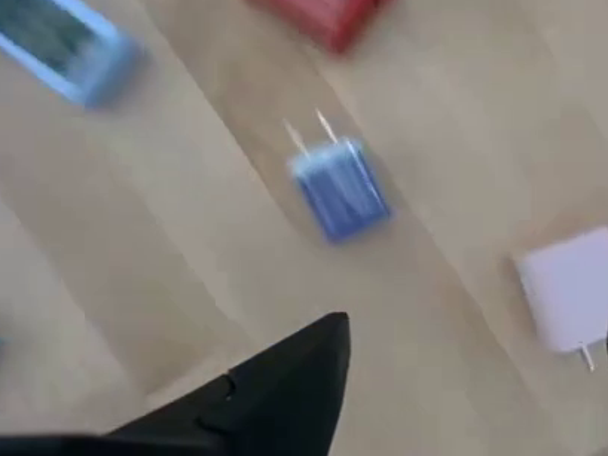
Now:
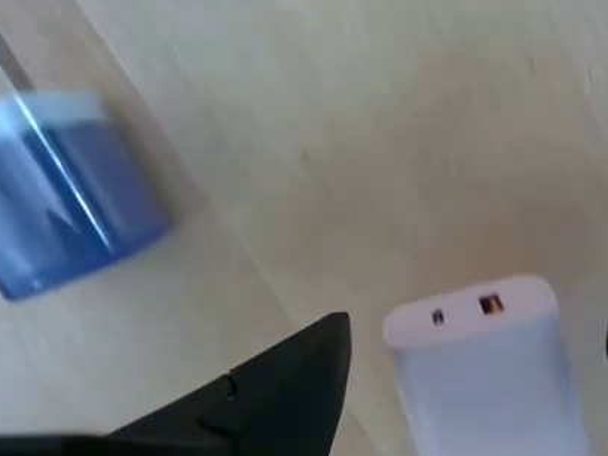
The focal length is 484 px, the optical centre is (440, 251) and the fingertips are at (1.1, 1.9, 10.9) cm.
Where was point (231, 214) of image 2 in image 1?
[422, 207]
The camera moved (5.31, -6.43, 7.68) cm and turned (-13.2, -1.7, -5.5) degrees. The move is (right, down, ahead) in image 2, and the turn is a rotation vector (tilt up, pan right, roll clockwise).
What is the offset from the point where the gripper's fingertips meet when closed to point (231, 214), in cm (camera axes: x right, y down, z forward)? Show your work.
In image 1: (422, 207)
Lens distortion: small
With the camera's turn undone = (422, 207) rotated by (13.2, 1.7, 5.5) degrees = (446, 89)
Parallax in x = 446 - 231 = 215 px
Pixels from centre = 446 - 440 = 6 px
Depth = (focal length * move right - pixels from centre * move ahead) / parallax = (484 * 5.31 - 6 * 7.68) / 215 = (2570.04 - 46.08) / 215 = 2523.96 / 215 = 11.7 cm
Right of the camera = (x - centre x) * depth / focal length = (231 - 440) * 11.7 / 484 = -5.1 cm
Down from the camera = (y - centre y) * depth / focal length = (214 - 251) * 11.7 / 484 = -0.9 cm
Offset = (right, down, depth) - fingertips = (-5.1, -0.9, 11.7) - (1.1, 1.9, 10.9) = (-6.2, -2.8, 0.8) cm
Is that point where the fingertips would close? no
